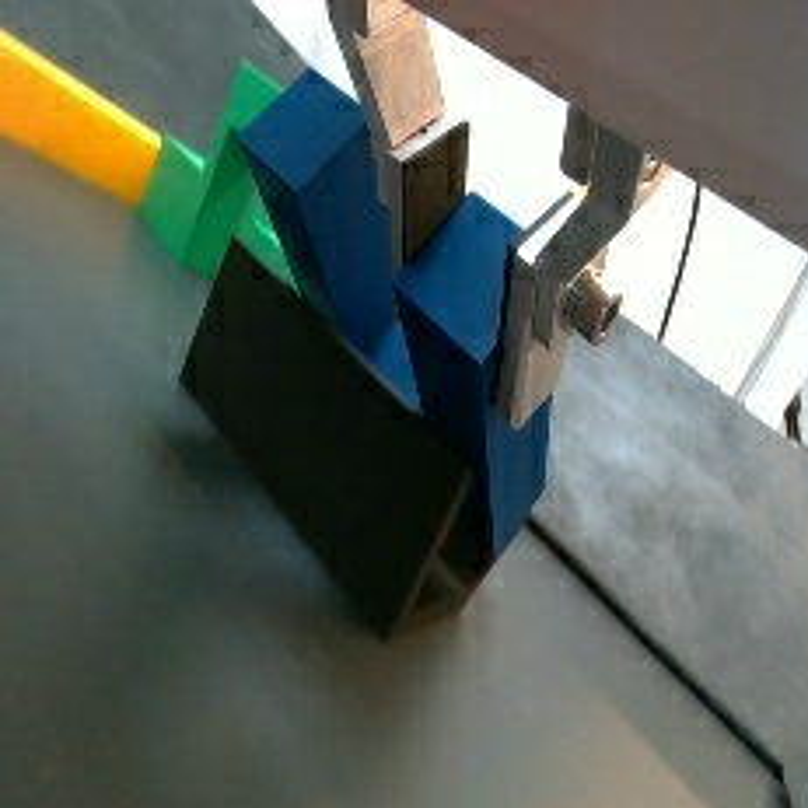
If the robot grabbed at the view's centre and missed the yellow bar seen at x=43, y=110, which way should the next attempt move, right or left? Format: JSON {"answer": "left"}
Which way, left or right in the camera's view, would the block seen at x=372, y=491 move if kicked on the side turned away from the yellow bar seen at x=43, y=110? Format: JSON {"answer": "left"}
